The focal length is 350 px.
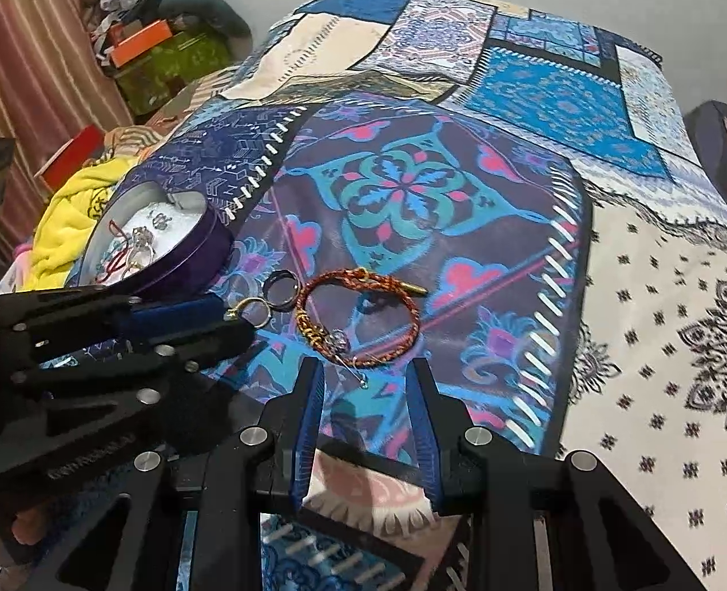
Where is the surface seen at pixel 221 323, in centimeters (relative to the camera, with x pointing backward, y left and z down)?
(-14.9, 6.4, 1.3)

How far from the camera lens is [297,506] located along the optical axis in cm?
6.7

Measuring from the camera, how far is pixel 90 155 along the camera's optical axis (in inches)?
35.15

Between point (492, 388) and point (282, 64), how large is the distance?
555mm

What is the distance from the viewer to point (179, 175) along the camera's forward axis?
0.254 metres

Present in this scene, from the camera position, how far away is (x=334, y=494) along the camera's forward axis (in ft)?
0.415

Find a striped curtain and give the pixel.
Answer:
(0, 48)

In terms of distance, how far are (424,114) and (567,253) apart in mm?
150

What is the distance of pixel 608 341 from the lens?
132mm

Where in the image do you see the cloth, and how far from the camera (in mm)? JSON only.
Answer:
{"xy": [658, 305], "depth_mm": 125}

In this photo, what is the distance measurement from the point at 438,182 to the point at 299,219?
83 mm

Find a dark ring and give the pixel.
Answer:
[283,289]

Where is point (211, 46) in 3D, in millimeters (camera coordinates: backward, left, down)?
(-1271, 733, -1191)

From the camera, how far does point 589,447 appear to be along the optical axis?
0.107m

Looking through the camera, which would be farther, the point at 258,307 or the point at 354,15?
the point at 354,15

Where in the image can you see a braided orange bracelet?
(366, 317)

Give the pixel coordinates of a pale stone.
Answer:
(251, 311)

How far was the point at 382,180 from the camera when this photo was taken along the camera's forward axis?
0.195m

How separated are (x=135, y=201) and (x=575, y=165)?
0.344m

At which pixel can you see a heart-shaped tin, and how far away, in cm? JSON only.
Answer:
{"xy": [189, 254], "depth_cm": 17.6}

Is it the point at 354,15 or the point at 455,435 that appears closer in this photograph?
the point at 455,435

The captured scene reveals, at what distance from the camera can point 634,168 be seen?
0.873 ft

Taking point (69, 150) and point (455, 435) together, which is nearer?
point (455, 435)
